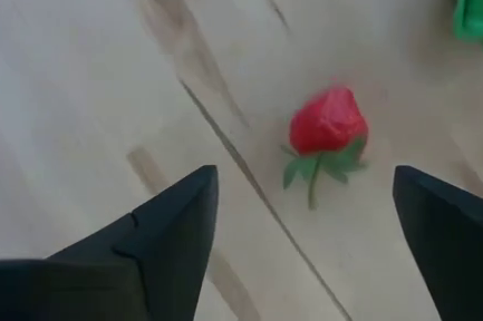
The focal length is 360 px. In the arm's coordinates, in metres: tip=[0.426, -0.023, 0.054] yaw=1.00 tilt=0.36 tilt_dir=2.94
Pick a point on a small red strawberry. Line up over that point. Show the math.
Small red strawberry: pixel (329, 128)
Spot straight below the gripper: (319, 164)
Offset right in the image ≈ 0.003 m
Offset up in the image ≈ 0.014 m
Image right, in the arm's axes = (cos(yaw), sin(yaw)) = (cos(1.00), sin(1.00)) = (0.540, 0.841)
Image up, in the arm's axes = (-sin(yaw), cos(yaw)) = (-0.841, 0.540)
Move = offset right · image right + offset up · image up = 0.003 · (0.540, 0.841) + 0.014 · (-0.841, 0.540) = (-0.010, 0.010) m
New position = tip + move = (0.426, -0.023) + (-0.010, 0.010) = (0.416, -0.013) m
Distance to move = √((-0.010)² + 0.010²) = 0.014 m
Already lined up (within 0.02 m)? 0.014 < 0.02, so yes
